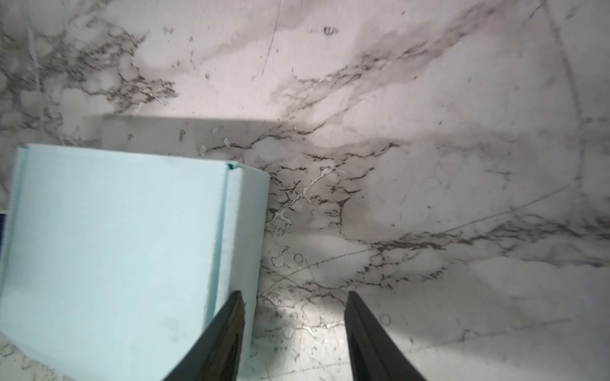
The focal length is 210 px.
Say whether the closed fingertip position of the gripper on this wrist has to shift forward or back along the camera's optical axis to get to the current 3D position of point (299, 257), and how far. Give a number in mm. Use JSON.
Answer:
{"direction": "forward", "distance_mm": 31}

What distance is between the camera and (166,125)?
0.15 m

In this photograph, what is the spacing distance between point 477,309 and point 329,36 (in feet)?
0.51

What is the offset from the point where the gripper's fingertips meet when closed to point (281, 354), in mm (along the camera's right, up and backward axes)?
(-7, -44, -30)

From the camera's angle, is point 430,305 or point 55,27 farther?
point 55,27

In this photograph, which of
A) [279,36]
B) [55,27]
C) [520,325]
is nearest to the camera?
[520,325]

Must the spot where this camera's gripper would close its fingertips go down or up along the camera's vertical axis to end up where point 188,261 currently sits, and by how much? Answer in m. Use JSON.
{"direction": "up", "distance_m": 0.018}

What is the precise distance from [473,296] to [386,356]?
0.239 ft

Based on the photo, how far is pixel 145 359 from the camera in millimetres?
97

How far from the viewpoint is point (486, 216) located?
0.10m

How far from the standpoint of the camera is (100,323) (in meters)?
0.11

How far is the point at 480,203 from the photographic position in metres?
0.10

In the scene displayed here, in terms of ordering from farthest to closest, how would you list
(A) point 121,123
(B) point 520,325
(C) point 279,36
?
(A) point 121,123 > (C) point 279,36 > (B) point 520,325

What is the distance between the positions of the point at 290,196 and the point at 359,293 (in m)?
0.06

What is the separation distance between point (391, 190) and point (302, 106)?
6.8 centimetres

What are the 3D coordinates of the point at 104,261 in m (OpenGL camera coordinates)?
(-0.098, -0.038, -0.109)

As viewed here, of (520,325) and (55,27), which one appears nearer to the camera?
(520,325)

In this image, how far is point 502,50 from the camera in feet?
0.34

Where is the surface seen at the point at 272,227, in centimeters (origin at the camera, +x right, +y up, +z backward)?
(-1.4, -2.5, -13.0)

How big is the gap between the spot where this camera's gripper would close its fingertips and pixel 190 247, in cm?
5.1

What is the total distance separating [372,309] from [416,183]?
0.217 feet

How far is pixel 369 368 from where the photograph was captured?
2.64 inches

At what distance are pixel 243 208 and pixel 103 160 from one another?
0.274 feet

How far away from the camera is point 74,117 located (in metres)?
0.18

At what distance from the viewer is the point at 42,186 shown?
12.8 cm

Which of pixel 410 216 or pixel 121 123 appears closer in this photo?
pixel 410 216

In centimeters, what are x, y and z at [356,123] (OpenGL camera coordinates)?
(3.4, 3.1, -12.0)
